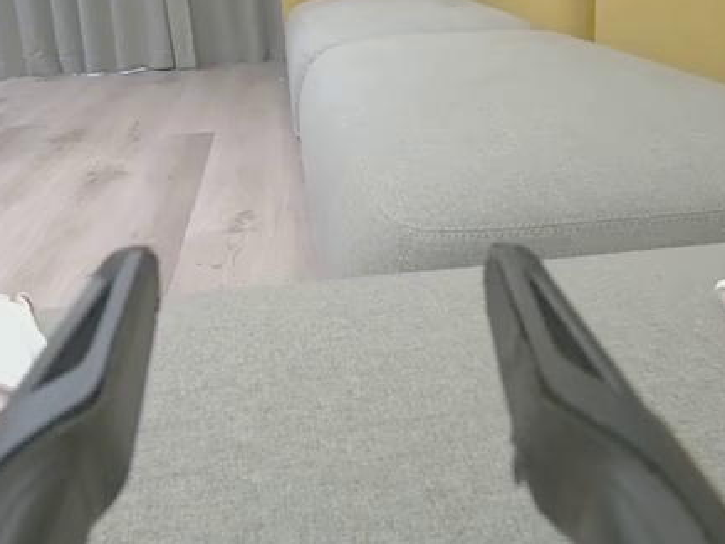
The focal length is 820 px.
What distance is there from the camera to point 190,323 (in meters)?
0.447

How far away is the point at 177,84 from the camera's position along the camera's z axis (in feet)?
10.351

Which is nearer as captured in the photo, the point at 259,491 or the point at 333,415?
the point at 259,491

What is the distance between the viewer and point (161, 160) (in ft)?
7.129

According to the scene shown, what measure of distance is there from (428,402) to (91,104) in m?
2.832

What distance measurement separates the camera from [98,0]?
348.0 centimetres

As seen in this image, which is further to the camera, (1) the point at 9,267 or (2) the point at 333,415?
(1) the point at 9,267

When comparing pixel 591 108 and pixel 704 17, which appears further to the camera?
pixel 704 17

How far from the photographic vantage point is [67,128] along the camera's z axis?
100.98 inches

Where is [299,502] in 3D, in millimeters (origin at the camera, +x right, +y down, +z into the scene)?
(-23, 83, 301)

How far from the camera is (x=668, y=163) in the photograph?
76.4 centimetres

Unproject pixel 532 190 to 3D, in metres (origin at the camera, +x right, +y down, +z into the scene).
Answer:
(0.149, -0.073, 0.731)

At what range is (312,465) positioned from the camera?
0.319m

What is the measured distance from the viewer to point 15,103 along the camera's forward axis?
2971 millimetres

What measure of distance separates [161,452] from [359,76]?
1.016 meters

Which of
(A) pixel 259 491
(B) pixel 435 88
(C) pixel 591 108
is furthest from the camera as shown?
(B) pixel 435 88

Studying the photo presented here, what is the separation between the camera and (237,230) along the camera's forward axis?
166.3 cm

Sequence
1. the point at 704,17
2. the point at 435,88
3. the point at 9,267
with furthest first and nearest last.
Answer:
the point at 9,267 → the point at 704,17 → the point at 435,88

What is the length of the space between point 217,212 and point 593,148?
1.111 m

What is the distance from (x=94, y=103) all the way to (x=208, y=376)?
2.762m

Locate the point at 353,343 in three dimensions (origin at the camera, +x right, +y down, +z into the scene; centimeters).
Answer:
(-0.5, 3.5, 41.0)

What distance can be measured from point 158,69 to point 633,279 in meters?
3.425

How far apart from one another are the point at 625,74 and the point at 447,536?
0.961 m
